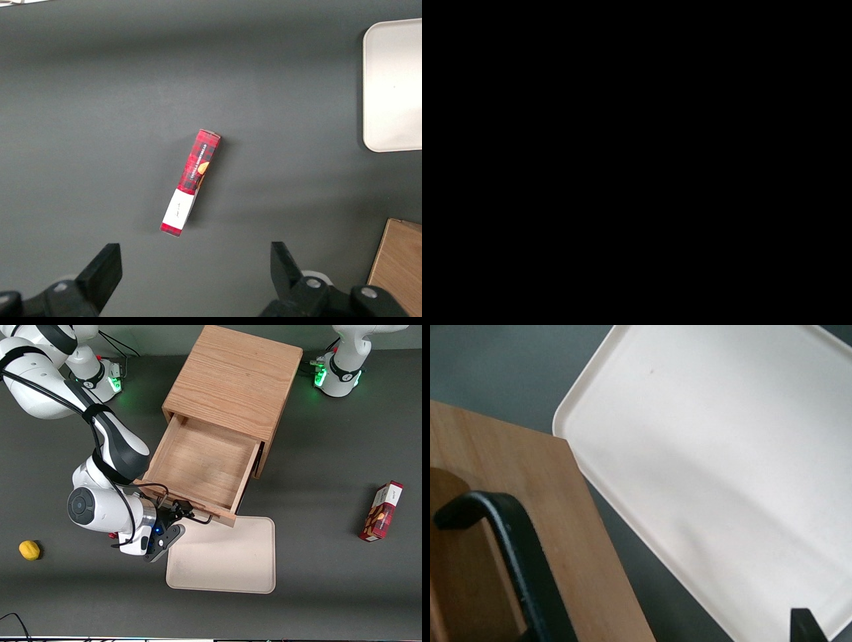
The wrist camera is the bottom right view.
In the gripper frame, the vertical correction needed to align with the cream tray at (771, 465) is 44 millimeters up.
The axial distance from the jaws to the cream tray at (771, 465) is 216 millimeters.
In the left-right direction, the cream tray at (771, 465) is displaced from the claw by 80 millimeters right.
